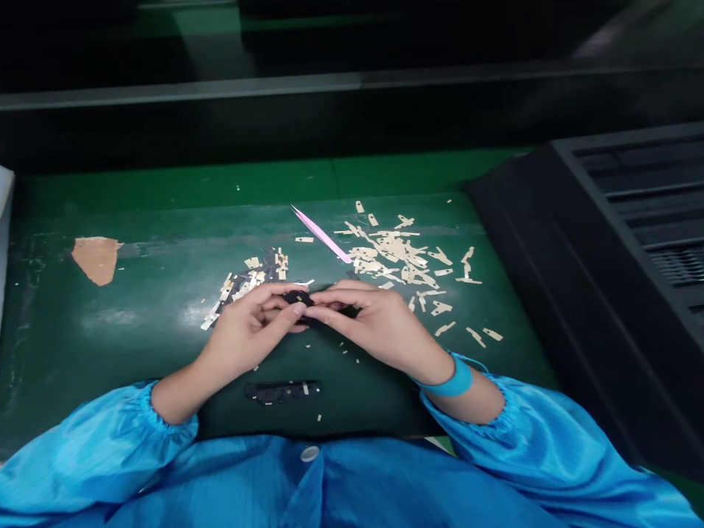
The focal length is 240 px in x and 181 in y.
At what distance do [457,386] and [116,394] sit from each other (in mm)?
316

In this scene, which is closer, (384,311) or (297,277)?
(384,311)

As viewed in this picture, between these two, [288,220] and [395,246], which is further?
[395,246]

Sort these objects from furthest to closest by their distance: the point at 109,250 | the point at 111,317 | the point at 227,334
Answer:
the point at 109,250, the point at 111,317, the point at 227,334

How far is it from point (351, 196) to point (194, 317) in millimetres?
317

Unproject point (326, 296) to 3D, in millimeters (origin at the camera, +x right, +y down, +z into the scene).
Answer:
(-27, 44, 247)

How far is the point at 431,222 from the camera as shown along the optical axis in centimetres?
39.0

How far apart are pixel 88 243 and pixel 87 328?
0.16 m

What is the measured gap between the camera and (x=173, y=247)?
27.1 centimetres

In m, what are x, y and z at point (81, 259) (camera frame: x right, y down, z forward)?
(-0.365, -0.010, 0.232)

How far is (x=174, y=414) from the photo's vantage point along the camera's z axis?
0.17 m

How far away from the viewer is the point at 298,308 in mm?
239

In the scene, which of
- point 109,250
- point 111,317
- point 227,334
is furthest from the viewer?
point 109,250

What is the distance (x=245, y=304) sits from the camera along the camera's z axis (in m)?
0.21

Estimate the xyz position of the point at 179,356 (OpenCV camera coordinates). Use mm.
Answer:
(-202, 149, 234)

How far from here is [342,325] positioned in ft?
0.78

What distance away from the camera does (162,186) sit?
0.31 meters

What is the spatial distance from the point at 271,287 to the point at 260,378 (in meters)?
0.15

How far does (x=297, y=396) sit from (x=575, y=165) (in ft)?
1.39

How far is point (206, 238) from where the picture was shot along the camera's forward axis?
287 millimetres

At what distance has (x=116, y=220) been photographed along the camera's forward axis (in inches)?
10.24

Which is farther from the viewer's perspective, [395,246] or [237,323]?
[395,246]

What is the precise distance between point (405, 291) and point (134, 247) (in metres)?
0.38
